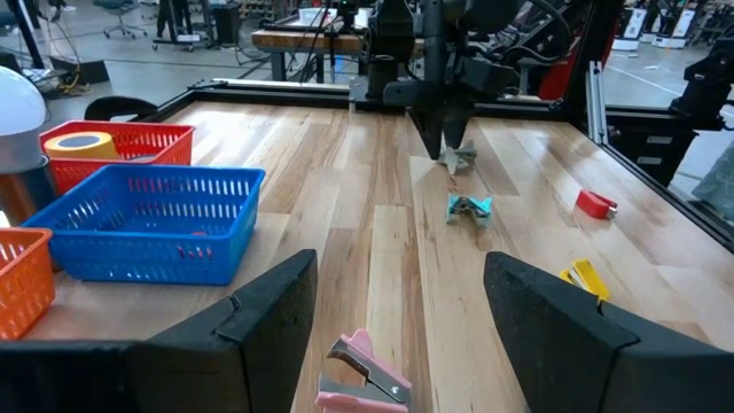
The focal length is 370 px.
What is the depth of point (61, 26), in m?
3.496
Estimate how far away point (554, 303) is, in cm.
7.4
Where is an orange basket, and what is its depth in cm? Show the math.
Location: (26, 274)
Opposite edges: (27, 228), (27, 329)
Apparent span = 329 − 228 = 101 px
Physical span ≈ 7.0 cm
Distance = focal length × physical span ÷ apparent span = 370 × 7.0 ÷ 101 = 25.6 cm
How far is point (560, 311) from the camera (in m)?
0.072
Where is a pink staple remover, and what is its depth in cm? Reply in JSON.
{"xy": [383, 396], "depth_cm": 22.0}
